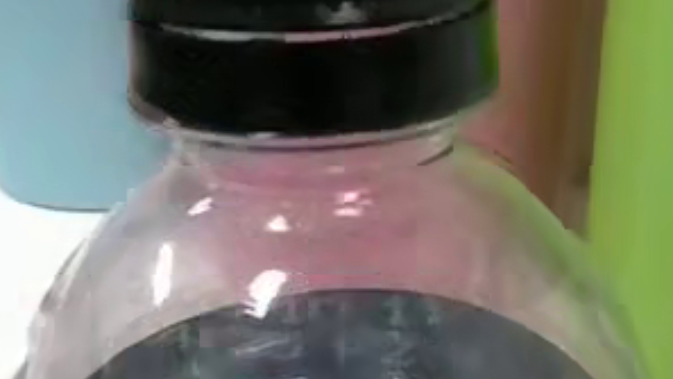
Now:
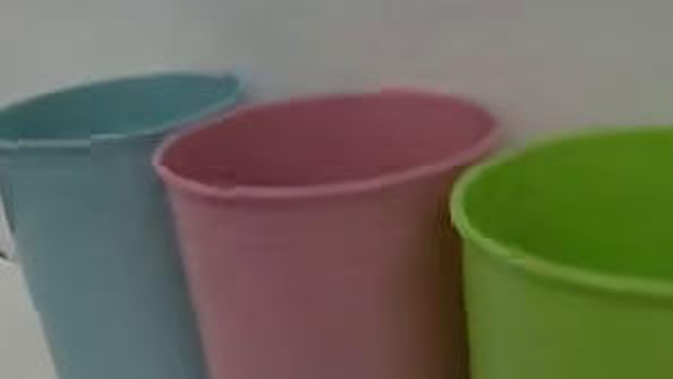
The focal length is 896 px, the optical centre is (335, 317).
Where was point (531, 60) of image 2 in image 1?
out of view
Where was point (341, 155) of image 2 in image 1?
out of view
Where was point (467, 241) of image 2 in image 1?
out of view
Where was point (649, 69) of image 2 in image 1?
out of view
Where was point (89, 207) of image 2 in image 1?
out of view
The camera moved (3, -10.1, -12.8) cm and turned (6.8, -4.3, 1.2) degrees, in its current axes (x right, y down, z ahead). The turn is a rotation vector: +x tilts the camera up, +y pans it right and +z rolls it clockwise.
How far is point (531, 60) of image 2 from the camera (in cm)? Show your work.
Same point in image 1: out of view, so can't triangulate
Depth ≈ 43.8 cm
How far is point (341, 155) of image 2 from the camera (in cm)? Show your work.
Same point in image 1: out of view, so can't triangulate
Depth ≈ 49.4 cm
